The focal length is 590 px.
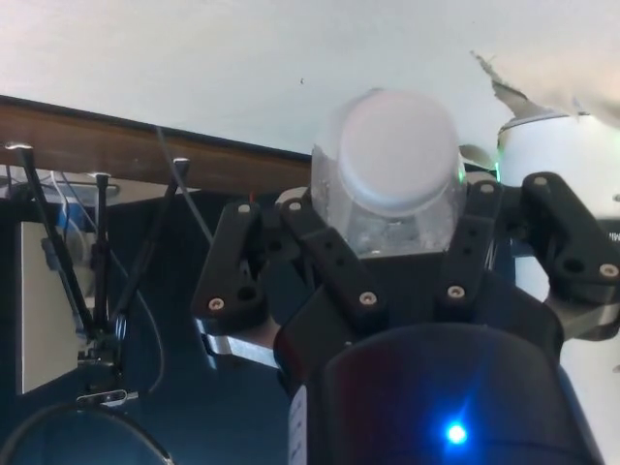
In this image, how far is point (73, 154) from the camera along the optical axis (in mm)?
1025

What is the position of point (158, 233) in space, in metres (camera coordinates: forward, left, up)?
(1.072, 0.278, 0.017)

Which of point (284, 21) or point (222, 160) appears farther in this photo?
point (222, 160)

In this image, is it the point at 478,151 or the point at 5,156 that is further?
the point at 5,156

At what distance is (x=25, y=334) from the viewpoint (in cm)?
125.3

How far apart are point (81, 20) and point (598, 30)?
369 millimetres

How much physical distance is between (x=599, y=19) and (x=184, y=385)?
4.823 feet

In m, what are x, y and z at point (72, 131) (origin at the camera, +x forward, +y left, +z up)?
(0.871, 0.351, 0.164)

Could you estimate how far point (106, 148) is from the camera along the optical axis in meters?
0.981

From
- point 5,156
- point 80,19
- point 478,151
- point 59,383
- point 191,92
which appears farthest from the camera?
point 59,383

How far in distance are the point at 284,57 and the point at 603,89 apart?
0.922 feet

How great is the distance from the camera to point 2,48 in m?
0.462

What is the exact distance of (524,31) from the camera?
433 mm

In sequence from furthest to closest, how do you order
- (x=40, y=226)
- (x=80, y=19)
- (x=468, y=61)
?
(x=40, y=226)
(x=468, y=61)
(x=80, y=19)

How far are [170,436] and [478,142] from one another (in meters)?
1.335

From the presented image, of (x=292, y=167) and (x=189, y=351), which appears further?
(x=189, y=351)

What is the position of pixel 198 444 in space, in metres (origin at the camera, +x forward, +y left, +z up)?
(1.662, 0.318, -0.563)

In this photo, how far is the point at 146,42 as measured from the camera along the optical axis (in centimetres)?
45.1

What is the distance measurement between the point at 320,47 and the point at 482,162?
33.2 cm

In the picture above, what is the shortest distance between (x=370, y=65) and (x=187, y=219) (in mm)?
1245

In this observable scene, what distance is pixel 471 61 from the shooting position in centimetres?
49.3

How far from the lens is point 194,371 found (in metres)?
1.656

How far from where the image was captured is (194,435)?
1658mm
